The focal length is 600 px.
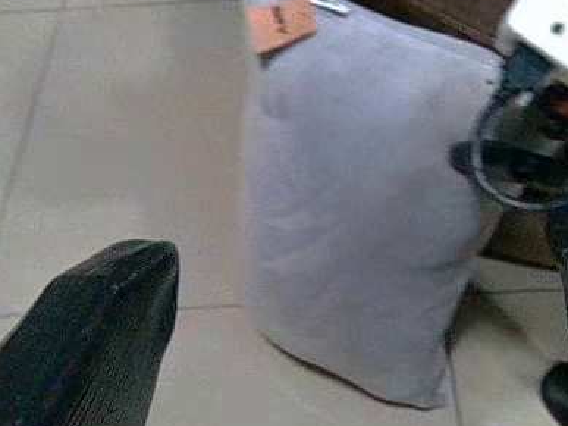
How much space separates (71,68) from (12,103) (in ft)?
0.317

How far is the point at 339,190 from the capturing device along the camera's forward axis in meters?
0.425

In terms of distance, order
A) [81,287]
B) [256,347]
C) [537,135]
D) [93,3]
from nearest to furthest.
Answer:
1. [81,287]
2. [537,135]
3. [256,347]
4. [93,3]

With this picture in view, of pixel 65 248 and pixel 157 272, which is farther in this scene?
pixel 65 248

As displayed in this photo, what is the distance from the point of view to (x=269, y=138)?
1.501 feet

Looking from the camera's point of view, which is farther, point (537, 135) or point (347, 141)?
point (347, 141)

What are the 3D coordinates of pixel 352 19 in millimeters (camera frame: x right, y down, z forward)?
(49, -135, 414)

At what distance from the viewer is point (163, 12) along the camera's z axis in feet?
3.105

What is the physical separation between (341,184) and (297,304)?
0.150 m

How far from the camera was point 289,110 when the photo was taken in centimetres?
43.3

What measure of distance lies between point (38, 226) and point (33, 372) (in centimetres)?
75.3

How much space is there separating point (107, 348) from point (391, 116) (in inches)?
13.66

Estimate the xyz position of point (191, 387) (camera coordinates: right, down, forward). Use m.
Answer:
(-0.097, 0.185, 0.642)

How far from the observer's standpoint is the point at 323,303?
0.510m

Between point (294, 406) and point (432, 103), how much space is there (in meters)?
0.376

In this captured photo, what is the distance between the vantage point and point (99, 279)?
0.077 metres

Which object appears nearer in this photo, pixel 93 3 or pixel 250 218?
pixel 250 218

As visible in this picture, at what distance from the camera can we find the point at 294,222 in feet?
1.520

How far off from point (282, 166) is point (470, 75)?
0.152 meters

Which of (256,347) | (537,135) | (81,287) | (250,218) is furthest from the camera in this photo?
(256,347)

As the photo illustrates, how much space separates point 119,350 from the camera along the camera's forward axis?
75mm

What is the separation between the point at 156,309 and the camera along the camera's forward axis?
9.0 cm

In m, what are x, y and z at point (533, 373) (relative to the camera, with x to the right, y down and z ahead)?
(0.276, 0.178, 0.643)
